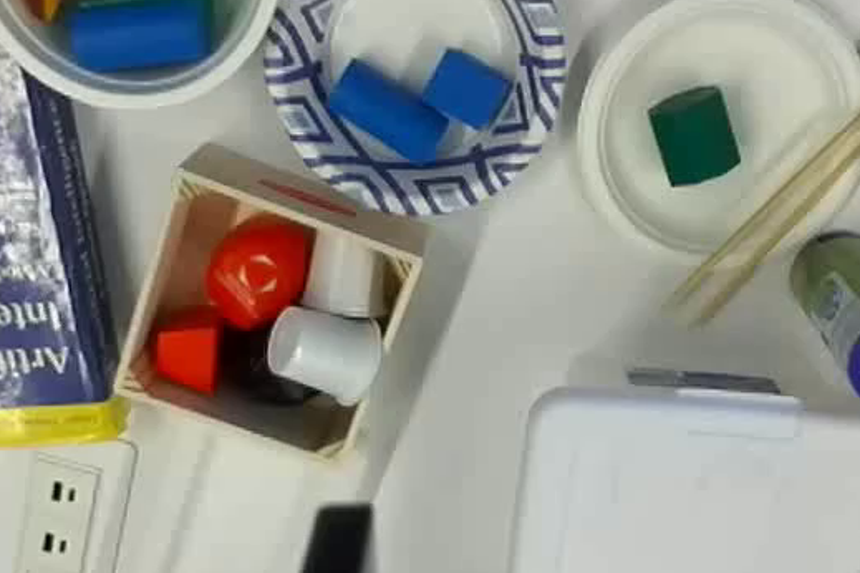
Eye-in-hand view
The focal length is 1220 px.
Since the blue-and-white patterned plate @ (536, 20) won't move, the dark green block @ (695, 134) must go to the left in the image to meet it.
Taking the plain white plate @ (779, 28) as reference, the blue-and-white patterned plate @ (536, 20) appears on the left side in the photo.
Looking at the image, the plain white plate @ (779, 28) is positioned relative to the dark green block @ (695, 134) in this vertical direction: up.
